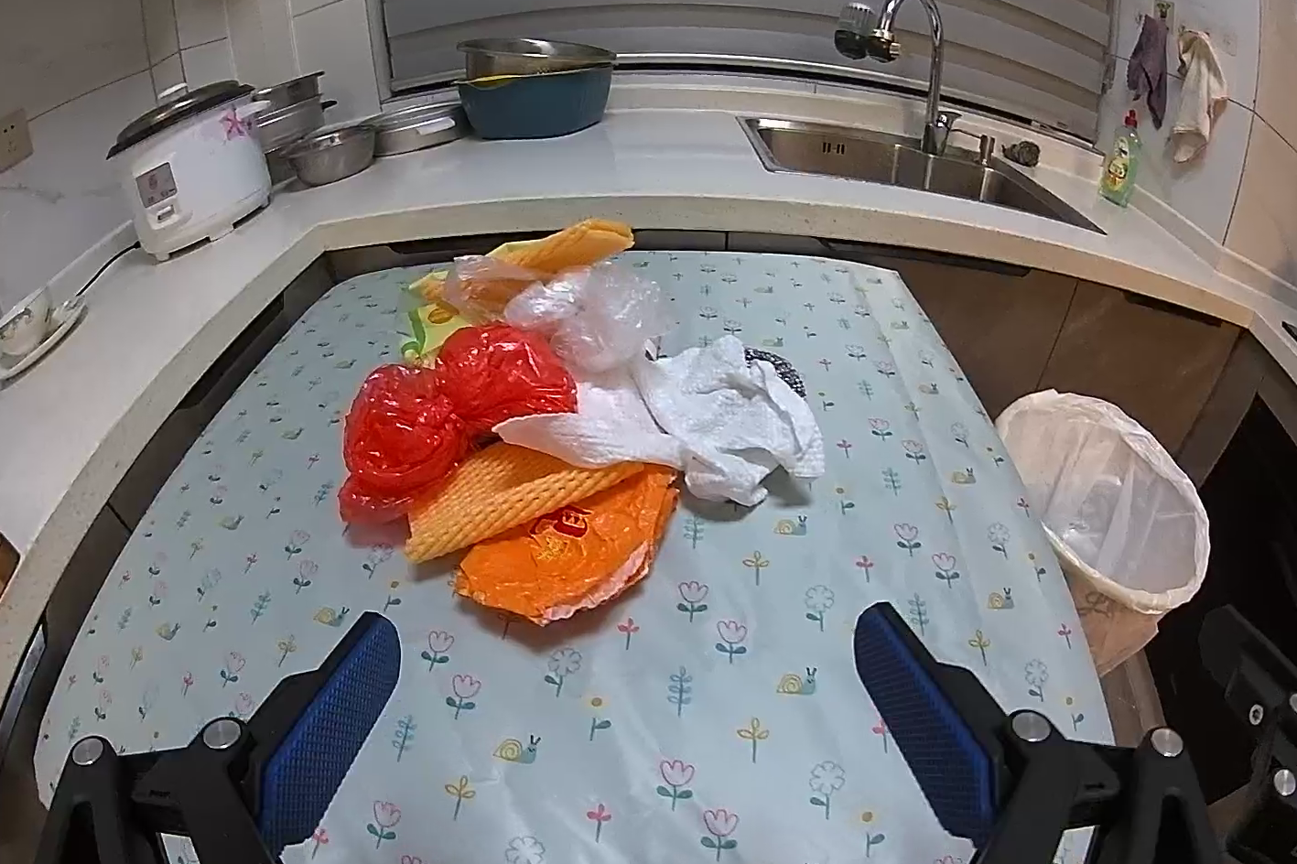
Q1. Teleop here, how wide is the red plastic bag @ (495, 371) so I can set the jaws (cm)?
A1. 6.6 centimeters

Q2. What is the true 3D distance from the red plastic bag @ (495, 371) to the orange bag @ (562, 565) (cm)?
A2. 10.7 centimeters

